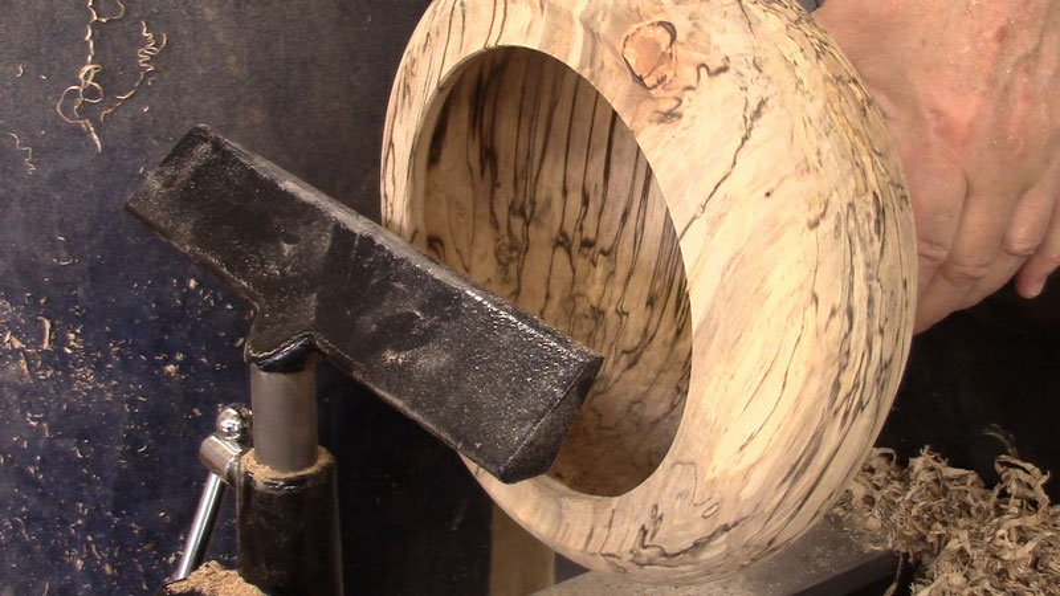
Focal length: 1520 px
The camera sees the bowl interior at column 562, row 247 at a depth of 57.2cm.
The distance of the banjo locking lever at column 217, row 480 from the bowl interior at column 562, row 247 is about 15.6cm.
Of the point at column 284, row 138 and the point at column 815, row 163, the camera is closer to the point at column 815, row 163.
